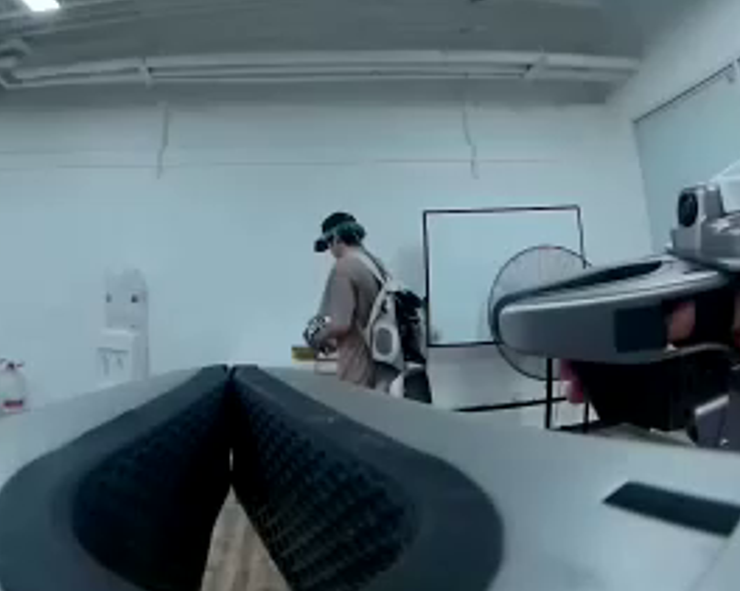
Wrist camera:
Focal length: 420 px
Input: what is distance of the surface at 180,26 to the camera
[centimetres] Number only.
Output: 283
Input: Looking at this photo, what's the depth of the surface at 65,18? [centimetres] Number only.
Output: 229
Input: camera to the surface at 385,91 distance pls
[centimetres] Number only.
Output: 343
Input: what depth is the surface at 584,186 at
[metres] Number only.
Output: 3.77
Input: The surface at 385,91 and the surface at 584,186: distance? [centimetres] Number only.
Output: 196
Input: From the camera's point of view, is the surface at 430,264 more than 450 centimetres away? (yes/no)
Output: No.
